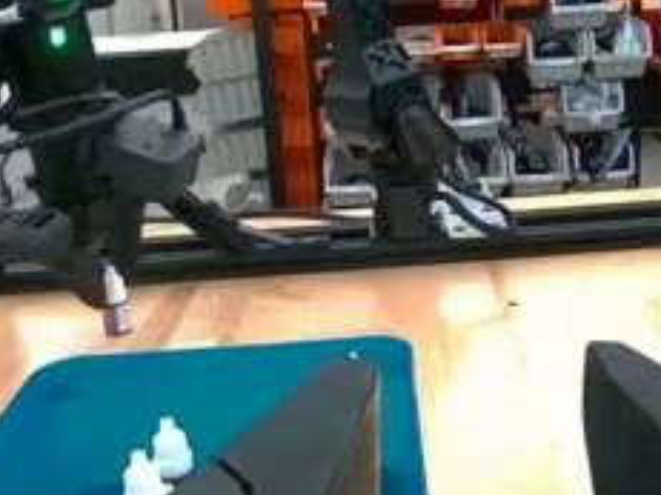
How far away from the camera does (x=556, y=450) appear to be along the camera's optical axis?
470mm

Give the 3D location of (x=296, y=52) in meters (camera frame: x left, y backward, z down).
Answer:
(0.087, -2.476, -0.529)

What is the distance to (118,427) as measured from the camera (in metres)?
0.488

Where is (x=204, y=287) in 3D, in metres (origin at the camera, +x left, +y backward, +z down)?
(0.103, -0.779, 0.033)

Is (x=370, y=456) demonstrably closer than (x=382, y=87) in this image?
Yes

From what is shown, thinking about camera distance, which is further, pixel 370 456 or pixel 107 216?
pixel 107 216

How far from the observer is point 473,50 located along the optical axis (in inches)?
87.41

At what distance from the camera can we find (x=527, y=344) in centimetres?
59.9

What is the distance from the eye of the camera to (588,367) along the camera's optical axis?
99 mm

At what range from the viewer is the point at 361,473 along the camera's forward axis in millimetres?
80

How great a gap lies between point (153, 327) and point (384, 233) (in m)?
0.210

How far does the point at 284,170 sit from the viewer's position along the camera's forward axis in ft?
8.453

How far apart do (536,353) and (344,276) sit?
0.224 metres

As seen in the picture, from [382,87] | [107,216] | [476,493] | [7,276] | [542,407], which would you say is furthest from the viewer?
[7,276]

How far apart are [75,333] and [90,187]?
0.468ft

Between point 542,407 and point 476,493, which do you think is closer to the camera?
point 476,493

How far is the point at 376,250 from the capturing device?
0.776m

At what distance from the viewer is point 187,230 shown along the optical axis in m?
0.863

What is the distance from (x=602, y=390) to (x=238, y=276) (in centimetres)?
70.6

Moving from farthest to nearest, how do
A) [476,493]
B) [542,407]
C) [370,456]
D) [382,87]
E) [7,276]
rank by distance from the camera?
1. [7,276]
2. [382,87]
3. [542,407]
4. [476,493]
5. [370,456]

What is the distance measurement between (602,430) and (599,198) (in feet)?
2.679

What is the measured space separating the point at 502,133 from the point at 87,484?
1.969 metres

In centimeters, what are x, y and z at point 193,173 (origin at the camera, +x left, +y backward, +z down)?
(9.1, -62.3, -5.1)
